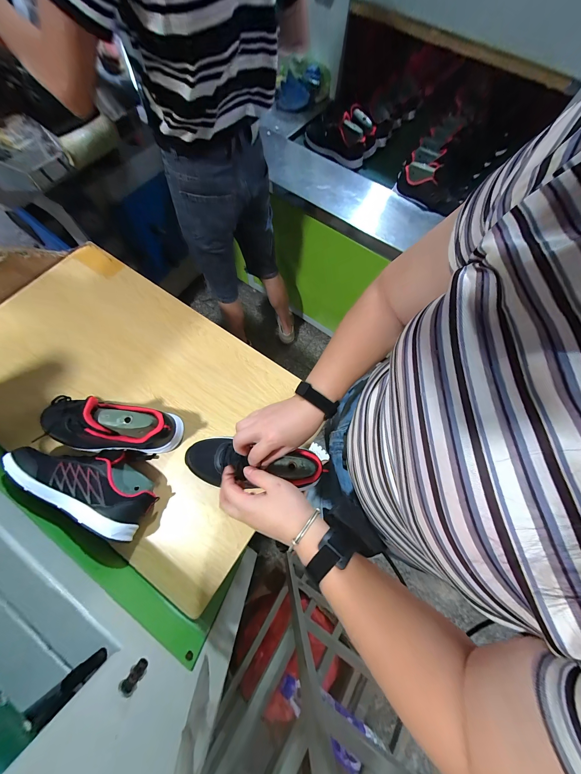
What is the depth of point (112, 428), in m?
0.427
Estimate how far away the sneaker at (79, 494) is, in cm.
45.3
